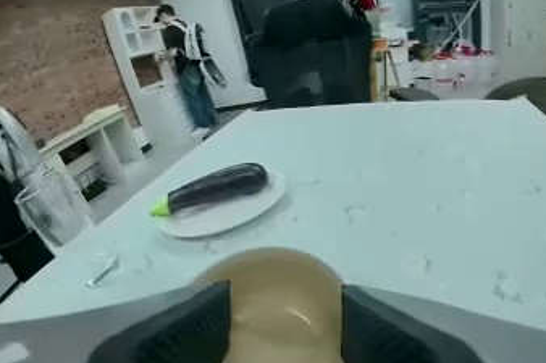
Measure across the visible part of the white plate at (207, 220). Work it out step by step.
Physical size ≈ 15.4 cm
Edges: (169, 234), (285, 186)
Size in the image = √((285 - 169)² + (234 - 186)²) = 126 px
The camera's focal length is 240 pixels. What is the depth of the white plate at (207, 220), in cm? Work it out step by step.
Distance = focal length × physical size / size in the image = 240 × 15.4 / 126 = 29.3 cm
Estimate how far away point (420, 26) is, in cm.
282.4
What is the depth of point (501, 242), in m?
0.17
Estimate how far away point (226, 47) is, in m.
3.46
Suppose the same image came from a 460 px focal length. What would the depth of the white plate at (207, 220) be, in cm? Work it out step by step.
Distance = focal length × physical size / size in the image = 460 × 15.4 / 126 = 56.2 cm
